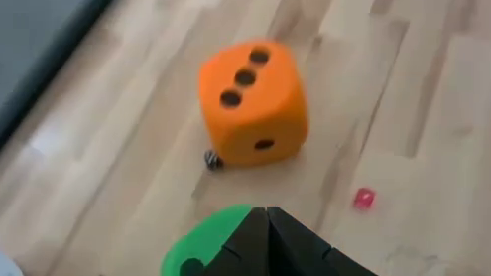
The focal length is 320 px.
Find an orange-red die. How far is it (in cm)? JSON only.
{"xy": [251, 88], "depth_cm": 24.2}
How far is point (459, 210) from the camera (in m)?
0.262
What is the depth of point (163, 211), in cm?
30.3
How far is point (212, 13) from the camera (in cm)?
38.9
